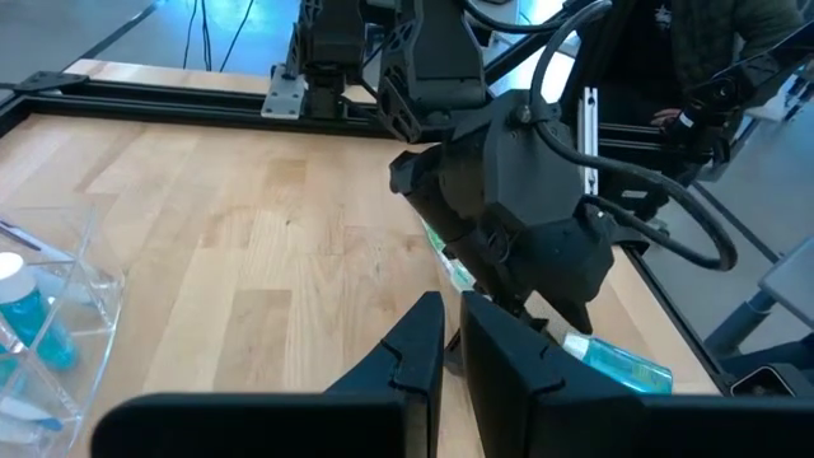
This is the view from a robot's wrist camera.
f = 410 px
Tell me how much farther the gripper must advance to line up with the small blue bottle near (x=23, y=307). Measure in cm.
11.3
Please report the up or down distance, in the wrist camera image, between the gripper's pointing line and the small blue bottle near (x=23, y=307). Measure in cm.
down: 6.7
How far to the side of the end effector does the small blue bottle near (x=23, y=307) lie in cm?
left: 23.8
